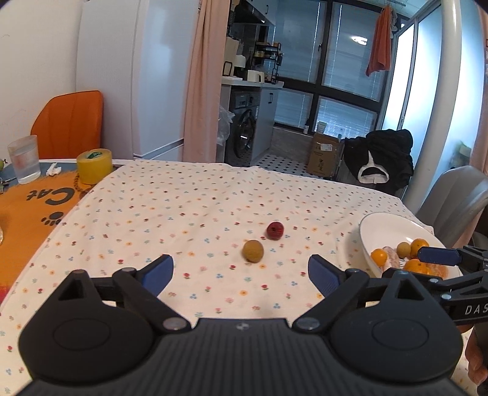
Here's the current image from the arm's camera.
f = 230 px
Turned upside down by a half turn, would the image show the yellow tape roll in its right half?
Yes.
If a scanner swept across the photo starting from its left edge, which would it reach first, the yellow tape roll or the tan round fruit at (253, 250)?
The yellow tape roll.
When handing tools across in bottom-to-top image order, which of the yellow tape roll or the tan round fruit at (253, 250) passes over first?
The tan round fruit.
